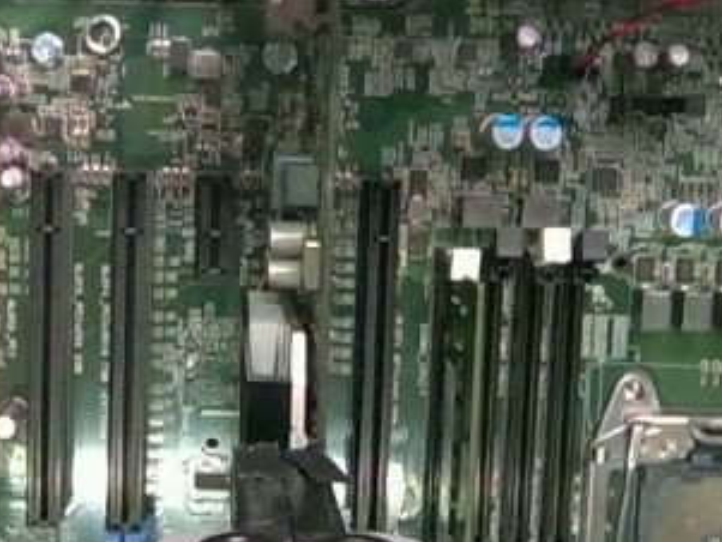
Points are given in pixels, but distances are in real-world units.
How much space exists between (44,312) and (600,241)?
137 millimetres

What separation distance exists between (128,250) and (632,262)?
12.8 cm

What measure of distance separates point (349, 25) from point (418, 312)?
0.246ft

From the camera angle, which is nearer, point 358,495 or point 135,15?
point 135,15

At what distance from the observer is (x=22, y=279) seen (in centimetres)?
23.2

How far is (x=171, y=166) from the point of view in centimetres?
23.4

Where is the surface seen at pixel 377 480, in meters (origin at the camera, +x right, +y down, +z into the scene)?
(0.004, 0.053, 0.250)

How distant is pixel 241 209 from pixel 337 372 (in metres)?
0.05

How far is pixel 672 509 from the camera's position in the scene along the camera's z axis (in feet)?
0.85

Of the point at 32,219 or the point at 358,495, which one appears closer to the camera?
the point at 32,219

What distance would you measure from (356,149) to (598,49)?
0.212ft

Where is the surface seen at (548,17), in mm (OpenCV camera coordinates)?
(46, -63, 238)

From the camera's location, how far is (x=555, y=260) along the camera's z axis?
0.23 metres

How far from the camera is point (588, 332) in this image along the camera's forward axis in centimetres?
25.2

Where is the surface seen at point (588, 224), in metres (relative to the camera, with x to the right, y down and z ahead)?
(0.057, -0.012, 0.248)

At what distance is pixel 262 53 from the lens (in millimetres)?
233

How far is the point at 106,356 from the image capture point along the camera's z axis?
0.780 ft

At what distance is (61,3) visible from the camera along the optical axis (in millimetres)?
224

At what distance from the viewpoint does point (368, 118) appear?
238 mm

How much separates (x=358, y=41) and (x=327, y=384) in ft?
0.29

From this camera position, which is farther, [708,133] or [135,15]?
[708,133]
